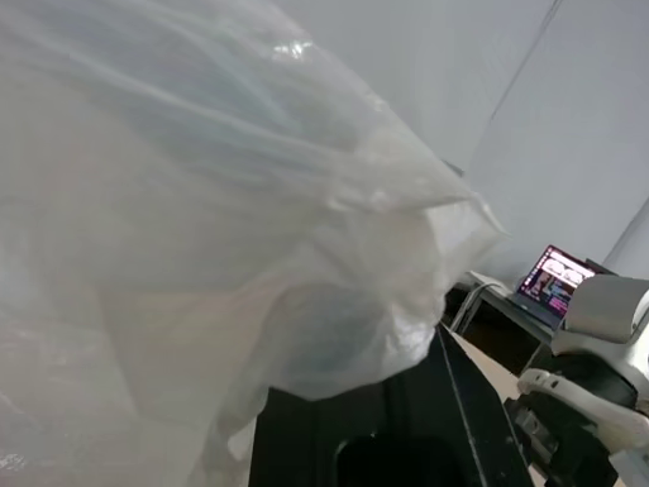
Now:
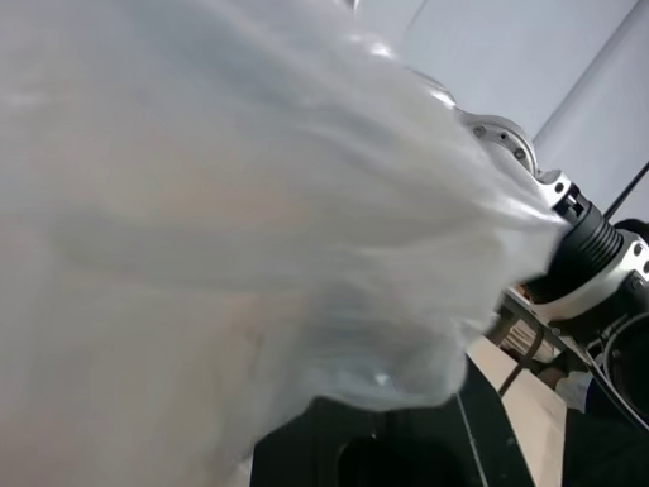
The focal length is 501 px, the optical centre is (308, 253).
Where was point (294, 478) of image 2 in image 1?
on the gripper
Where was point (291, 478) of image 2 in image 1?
on the gripper
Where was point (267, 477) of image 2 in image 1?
on the gripper
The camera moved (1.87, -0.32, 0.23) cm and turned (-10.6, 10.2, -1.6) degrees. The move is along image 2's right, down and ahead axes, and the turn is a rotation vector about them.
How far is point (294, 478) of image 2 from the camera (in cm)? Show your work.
Match in image 1: it moves with the camera, so can't triangulate
Estimated depth: about 5.8 cm
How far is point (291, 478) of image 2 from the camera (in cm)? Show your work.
Match in image 1: it moves with the camera, so can't triangulate
Estimated depth: about 5.9 cm
